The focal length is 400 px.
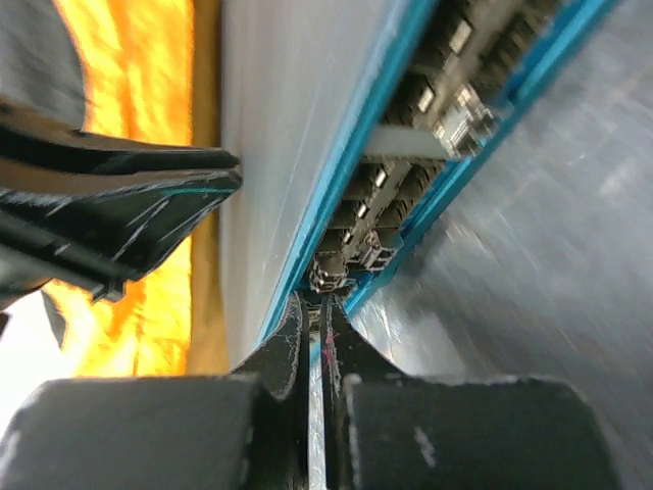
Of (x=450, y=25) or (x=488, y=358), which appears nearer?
(x=450, y=25)

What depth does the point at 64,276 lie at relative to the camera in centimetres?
20.0

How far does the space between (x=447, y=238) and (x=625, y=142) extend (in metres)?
0.051

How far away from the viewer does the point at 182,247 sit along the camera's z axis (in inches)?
14.63

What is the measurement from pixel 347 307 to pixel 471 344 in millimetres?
62

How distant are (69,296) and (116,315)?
0.046m

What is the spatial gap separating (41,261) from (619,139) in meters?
0.224

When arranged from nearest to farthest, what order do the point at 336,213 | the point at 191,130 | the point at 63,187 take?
the point at 336,213 < the point at 63,187 < the point at 191,130

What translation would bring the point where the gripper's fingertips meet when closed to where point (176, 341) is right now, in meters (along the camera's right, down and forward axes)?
(-0.149, 0.076, 0.255)

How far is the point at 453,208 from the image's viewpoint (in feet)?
0.357

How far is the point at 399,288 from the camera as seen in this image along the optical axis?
138mm

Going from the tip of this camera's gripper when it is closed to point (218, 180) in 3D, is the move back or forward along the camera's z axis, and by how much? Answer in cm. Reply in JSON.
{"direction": "forward", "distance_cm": 6.6}

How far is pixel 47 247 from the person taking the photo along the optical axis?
191 millimetres

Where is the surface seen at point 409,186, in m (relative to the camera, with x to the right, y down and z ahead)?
(0.023, -0.016, 0.110)

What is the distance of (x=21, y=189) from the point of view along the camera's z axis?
0.175 m

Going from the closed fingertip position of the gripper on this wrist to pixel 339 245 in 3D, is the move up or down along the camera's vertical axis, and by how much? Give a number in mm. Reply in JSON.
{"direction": "up", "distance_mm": 21}

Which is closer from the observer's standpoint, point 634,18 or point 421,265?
point 634,18

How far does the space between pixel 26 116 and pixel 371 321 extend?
0.665ft

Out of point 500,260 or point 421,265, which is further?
point 421,265

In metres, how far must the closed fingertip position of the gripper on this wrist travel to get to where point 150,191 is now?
0.110

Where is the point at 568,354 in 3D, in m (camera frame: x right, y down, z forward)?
(0.048, 0.022, 0.078)

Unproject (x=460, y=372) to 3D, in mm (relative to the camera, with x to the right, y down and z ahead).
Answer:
(38, 35, 110)

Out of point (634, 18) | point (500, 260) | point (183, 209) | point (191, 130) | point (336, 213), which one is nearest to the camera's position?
point (634, 18)

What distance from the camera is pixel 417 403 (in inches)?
1.30

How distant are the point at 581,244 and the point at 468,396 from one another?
0.056m

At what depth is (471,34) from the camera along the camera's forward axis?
75mm

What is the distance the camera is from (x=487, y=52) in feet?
0.265
